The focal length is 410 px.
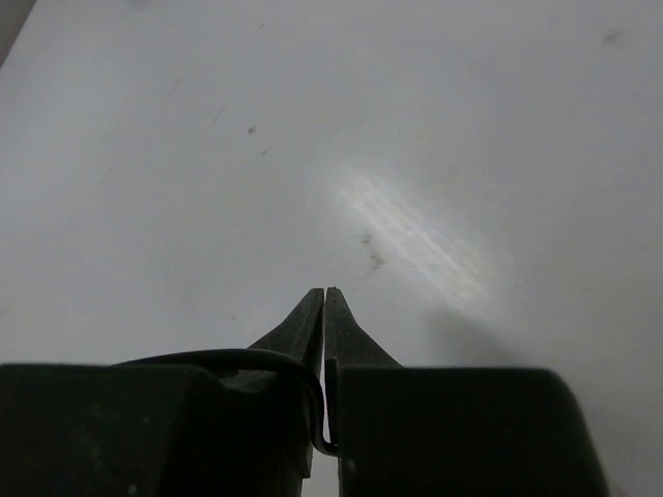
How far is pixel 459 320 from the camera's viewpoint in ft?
0.712

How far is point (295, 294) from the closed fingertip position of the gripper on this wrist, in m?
0.121

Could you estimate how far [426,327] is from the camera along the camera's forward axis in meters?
0.225

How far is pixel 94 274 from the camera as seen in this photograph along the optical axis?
1.210 ft

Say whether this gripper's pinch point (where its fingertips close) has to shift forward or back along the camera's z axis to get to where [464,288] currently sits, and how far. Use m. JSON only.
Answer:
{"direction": "forward", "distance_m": 0.069}

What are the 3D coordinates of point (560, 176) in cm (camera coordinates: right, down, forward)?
(11.1, -3.5, 20.4)

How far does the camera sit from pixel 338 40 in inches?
10.95

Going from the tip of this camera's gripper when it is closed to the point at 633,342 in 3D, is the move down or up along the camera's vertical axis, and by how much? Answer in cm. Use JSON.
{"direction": "down", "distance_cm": 2.4}

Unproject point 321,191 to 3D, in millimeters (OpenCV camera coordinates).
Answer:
(-12, -36, 268)

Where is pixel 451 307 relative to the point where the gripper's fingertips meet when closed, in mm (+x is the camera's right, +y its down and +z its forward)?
(66, 14, 71)

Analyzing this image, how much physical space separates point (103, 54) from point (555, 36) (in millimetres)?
418

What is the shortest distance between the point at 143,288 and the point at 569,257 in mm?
310

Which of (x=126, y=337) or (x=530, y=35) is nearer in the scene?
(x=530, y=35)

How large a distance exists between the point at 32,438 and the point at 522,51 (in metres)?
0.257

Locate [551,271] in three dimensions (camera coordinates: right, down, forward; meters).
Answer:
(0.104, 0.013, 0.200)

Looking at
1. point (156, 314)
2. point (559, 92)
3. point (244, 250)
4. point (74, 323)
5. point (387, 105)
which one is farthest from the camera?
point (74, 323)

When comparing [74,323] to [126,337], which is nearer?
[126,337]

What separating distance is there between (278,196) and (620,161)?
200 millimetres

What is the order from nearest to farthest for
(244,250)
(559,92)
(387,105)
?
(559,92), (387,105), (244,250)

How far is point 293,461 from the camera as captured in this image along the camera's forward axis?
2.69 inches

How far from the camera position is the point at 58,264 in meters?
0.398

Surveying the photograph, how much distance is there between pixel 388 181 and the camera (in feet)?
0.809

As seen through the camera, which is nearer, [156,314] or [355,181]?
[355,181]

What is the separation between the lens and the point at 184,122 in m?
0.340

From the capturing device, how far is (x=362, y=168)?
0.841 feet

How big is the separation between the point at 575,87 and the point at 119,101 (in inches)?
15.08

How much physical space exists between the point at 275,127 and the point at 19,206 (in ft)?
1.154
